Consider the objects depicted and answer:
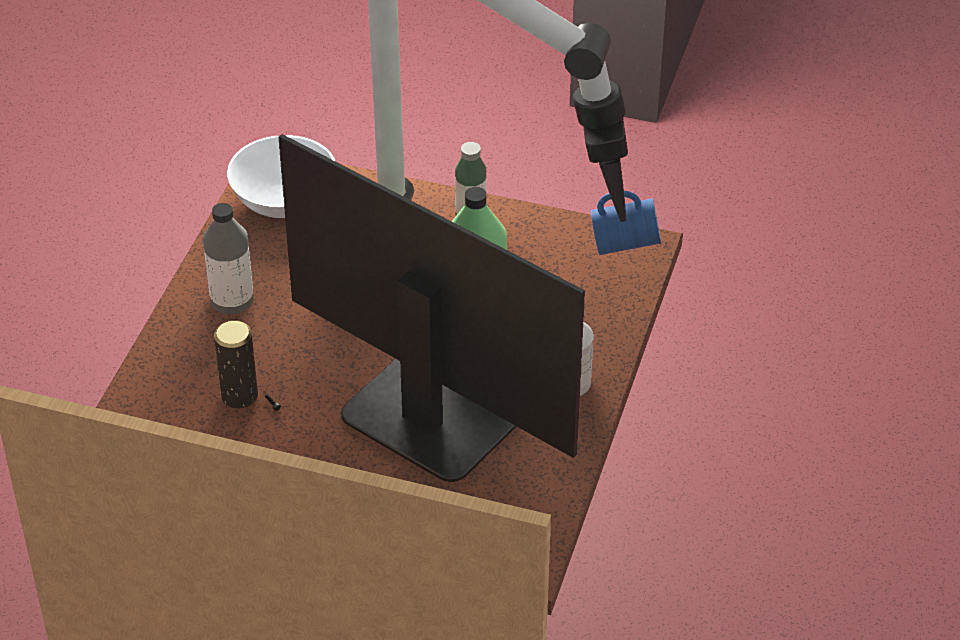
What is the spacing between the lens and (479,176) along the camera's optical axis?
10.946 ft

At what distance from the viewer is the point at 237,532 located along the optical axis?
2842mm

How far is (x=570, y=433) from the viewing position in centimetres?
291.0

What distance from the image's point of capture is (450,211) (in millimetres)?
3428

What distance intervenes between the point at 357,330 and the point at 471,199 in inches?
10.57

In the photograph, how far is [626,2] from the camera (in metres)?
4.40

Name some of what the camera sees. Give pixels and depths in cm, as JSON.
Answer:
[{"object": "monitor", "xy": [434, 317], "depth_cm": 292.3}, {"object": "bottle", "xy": [228, 262], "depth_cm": 318.8}]

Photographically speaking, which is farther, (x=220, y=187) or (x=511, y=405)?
(x=220, y=187)

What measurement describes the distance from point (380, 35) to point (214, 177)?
149.4 cm

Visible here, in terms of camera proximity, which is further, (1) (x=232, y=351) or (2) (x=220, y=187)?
(2) (x=220, y=187)

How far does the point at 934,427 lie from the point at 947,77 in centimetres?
104.8

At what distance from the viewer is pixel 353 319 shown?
3.08 meters

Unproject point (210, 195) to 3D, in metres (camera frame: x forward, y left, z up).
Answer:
(4.431, 0.553, 0.255)

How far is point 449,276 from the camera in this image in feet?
9.43

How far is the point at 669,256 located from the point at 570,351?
595mm

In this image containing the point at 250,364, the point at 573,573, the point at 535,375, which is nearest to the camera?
the point at 535,375

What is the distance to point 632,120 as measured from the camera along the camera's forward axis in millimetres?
4604

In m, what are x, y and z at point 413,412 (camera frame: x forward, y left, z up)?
(3.074, 0.095, -0.132)
